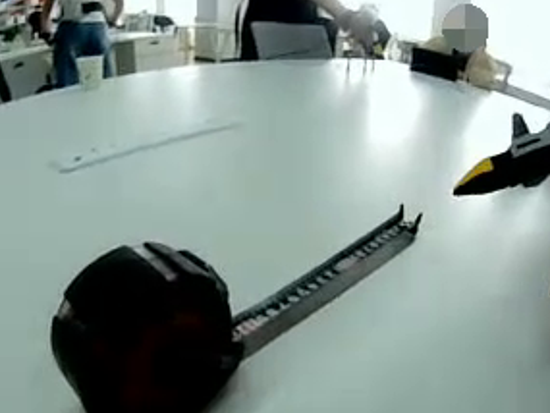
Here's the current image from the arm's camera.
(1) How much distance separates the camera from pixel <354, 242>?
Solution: 35.6 centimetres
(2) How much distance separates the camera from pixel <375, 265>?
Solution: 32.0 centimetres
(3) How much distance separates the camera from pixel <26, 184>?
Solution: 42.4 centimetres
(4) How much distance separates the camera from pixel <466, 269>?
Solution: 33.5 centimetres
